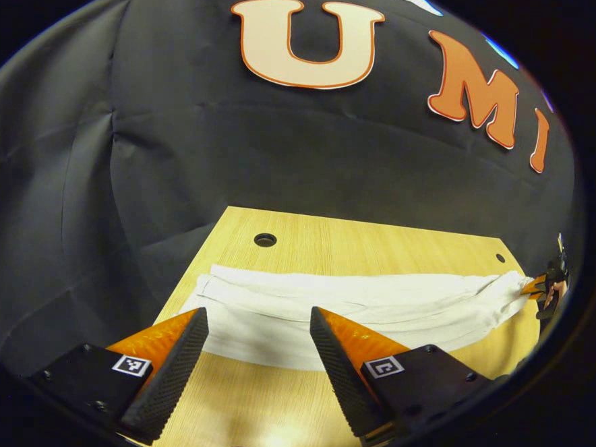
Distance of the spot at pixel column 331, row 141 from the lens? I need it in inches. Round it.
13 inches.

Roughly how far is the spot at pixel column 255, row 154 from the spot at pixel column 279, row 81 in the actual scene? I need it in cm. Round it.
16 centimetres.

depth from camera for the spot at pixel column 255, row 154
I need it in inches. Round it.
15 inches.

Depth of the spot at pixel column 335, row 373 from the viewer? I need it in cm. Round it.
8 centimetres.

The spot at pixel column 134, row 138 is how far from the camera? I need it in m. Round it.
0.33 metres.

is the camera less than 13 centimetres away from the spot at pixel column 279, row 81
No.

